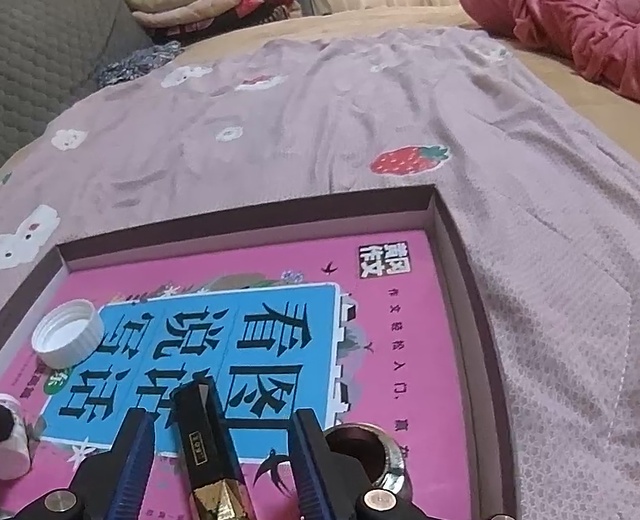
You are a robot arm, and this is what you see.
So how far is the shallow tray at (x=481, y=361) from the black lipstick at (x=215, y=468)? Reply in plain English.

About 11.5 centimetres, straight-line.

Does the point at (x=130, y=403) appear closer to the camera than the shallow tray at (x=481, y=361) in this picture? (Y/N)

N.

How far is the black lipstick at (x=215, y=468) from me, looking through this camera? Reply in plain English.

13.7 centimetres, roughly.

